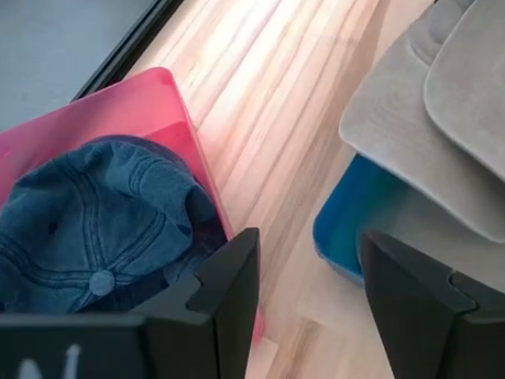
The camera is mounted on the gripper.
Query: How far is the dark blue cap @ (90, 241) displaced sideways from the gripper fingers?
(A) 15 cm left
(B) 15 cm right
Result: (A) 15 cm left
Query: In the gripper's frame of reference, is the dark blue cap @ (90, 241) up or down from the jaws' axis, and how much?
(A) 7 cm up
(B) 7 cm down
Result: (B) 7 cm down
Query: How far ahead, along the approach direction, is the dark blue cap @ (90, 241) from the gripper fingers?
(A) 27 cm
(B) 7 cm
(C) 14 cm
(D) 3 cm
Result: (C) 14 cm
